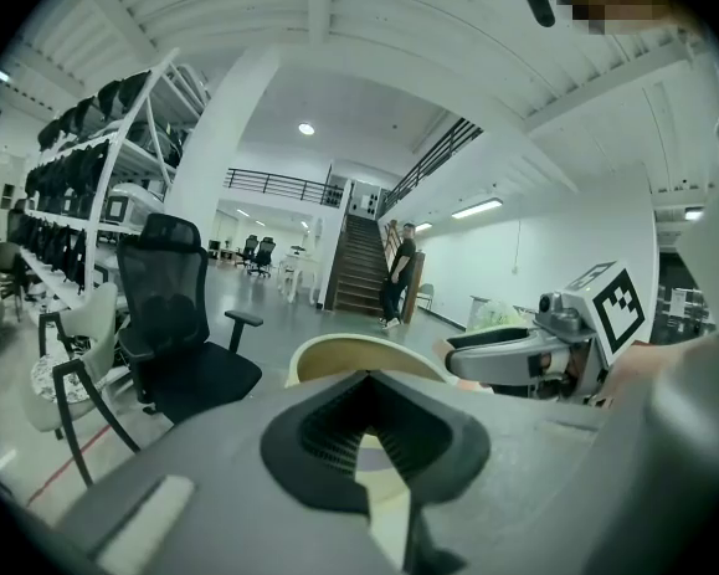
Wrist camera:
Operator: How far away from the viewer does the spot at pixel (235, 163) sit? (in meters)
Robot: 4.62
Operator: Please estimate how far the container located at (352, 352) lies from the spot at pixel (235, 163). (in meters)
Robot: 7.11
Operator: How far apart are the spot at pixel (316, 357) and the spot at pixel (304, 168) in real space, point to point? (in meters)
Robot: 6.58
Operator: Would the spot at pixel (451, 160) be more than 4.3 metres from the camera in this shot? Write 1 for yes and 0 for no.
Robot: 0
